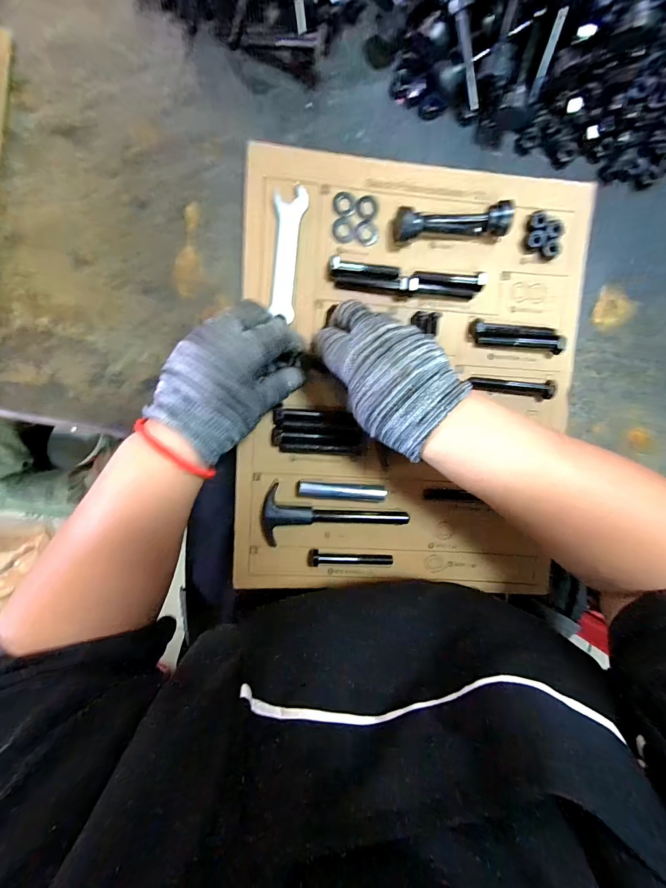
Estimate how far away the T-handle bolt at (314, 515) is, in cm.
33.2
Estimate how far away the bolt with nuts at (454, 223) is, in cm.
30.9
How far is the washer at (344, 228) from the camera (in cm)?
31.1
